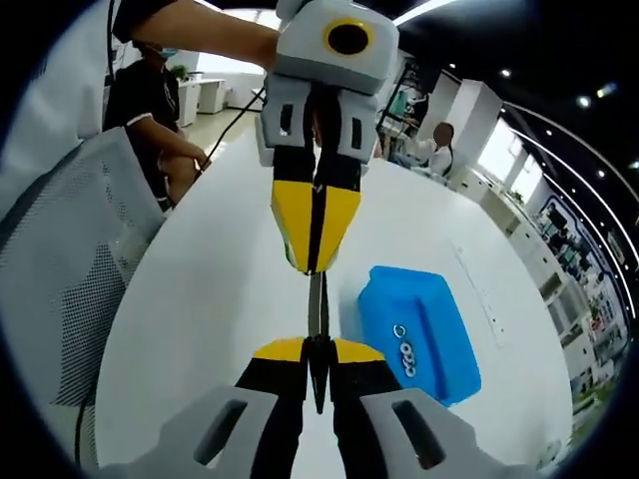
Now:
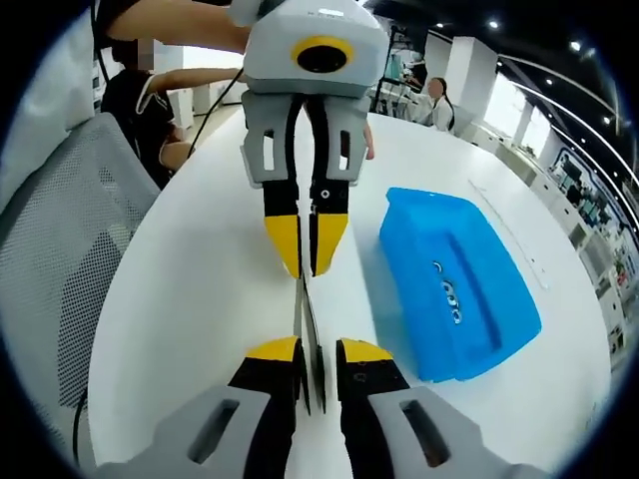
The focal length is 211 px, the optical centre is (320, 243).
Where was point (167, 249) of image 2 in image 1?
[175, 288]
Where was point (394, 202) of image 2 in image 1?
[375, 278]
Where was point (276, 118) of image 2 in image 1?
moved
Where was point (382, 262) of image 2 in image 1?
[357, 324]
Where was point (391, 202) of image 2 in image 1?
[372, 278]
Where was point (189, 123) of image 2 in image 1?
[191, 119]
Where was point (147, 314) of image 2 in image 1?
[159, 346]
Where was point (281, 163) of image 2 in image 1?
moved
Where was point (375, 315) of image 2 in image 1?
hidden
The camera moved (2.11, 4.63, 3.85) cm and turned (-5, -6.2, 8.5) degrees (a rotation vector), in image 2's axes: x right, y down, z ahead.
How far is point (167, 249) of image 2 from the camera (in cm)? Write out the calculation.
Same point in image 1: (175, 288)
Lens distortion: too large to triangulate
Depth by eye ≈ 16.7 cm
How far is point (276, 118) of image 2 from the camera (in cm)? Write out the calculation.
Same point in image 1: it moved, so can't triangulate
Depth by eye ≈ 11.1 cm
